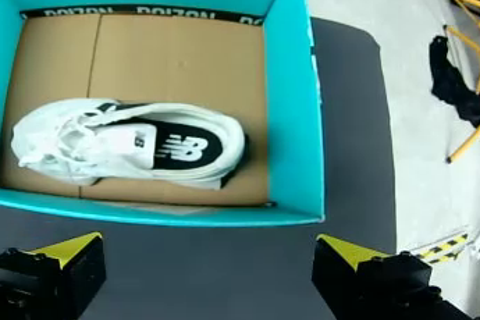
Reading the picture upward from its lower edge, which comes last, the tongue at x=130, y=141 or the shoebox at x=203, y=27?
The shoebox
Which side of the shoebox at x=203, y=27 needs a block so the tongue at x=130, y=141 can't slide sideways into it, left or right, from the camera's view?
Left
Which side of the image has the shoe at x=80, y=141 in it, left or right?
Left
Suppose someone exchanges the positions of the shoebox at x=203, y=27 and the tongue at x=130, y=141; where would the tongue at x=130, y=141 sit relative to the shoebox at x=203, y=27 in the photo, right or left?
Right
